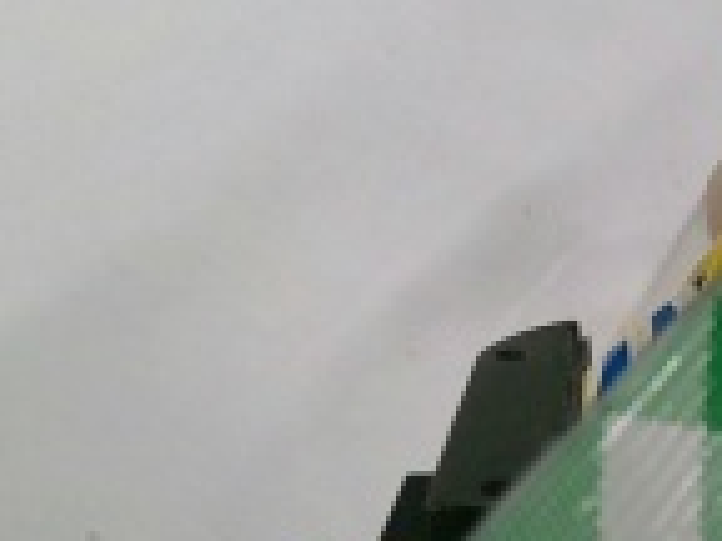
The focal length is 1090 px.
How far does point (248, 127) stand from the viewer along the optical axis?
13.84 inches

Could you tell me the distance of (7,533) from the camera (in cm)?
24.8

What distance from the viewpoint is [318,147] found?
35.2 cm

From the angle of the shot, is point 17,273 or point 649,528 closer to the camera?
point 649,528

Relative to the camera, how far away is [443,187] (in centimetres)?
35.4

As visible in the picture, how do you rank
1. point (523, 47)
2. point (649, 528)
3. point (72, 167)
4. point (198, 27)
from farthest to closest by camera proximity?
point (523, 47), point (198, 27), point (72, 167), point (649, 528)

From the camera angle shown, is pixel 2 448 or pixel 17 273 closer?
pixel 2 448

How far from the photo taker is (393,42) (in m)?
0.398

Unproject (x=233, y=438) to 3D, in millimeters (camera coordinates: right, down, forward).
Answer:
(-30, 41, 275)

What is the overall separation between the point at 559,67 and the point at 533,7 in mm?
35

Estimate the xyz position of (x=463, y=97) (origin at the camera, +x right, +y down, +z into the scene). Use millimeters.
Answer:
(37, -59, 387)

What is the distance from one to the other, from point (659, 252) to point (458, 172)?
7.1 centimetres

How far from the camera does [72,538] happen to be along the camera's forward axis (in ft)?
0.819

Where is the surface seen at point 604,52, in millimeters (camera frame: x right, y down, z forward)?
(95, -85, 427)

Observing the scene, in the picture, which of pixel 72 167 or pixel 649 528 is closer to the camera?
pixel 649 528

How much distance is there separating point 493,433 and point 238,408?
19.8 centimetres

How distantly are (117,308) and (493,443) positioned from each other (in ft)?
0.718

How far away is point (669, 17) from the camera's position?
0.456m

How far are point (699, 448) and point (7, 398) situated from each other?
0.232 m

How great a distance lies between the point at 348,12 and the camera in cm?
40.3

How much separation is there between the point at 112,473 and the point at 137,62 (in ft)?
0.475

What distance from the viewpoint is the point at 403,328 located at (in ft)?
1.019

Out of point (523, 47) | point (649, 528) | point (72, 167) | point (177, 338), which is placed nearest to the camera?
point (649, 528)
